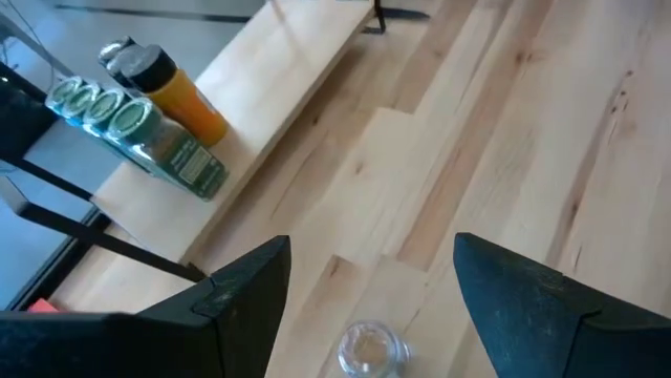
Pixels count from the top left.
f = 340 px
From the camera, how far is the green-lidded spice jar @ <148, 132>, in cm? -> 28.1 cm
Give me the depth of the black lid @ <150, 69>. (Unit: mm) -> 317 mm
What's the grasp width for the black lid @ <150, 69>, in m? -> 0.042 m
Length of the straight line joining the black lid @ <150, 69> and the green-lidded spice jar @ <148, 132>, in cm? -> 7.7 cm
